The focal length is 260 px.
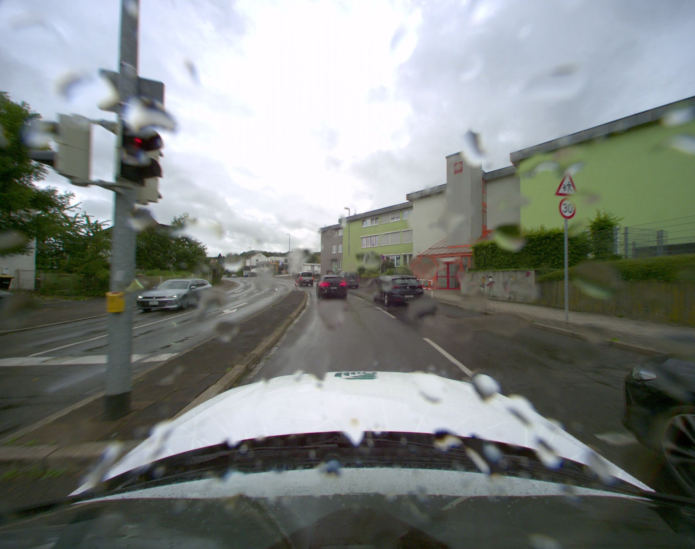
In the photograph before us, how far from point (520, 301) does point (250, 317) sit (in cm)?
1131

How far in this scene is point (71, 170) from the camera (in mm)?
2410

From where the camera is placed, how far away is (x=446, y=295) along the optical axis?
1524cm

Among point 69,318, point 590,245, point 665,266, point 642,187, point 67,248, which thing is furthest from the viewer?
point 67,248

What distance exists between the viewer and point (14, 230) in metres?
9.79

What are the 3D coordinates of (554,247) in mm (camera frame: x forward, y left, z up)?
(11143, -8645, 1064)

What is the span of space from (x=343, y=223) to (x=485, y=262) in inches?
1294

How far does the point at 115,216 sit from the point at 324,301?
13332mm

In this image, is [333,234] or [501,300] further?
[333,234]

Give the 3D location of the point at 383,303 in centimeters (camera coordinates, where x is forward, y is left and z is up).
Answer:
(1328, -157, -154)

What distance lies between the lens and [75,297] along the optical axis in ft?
47.8

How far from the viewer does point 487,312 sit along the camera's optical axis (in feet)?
30.0

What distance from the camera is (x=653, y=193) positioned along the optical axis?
15.9 meters

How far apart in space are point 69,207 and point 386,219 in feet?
106

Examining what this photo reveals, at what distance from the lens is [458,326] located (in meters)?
7.25

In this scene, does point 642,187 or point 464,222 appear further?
point 464,222

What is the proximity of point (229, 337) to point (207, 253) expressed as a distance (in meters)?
28.9

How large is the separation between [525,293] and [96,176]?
13.6 meters

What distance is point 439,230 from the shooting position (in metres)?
29.1

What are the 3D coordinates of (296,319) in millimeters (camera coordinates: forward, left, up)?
(8893, 1920, -1566)

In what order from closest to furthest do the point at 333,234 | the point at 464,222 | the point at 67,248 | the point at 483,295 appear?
the point at 483,295 → the point at 464,222 → the point at 67,248 → the point at 333,234

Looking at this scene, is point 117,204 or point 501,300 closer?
point 117,204

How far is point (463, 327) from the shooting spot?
707cm
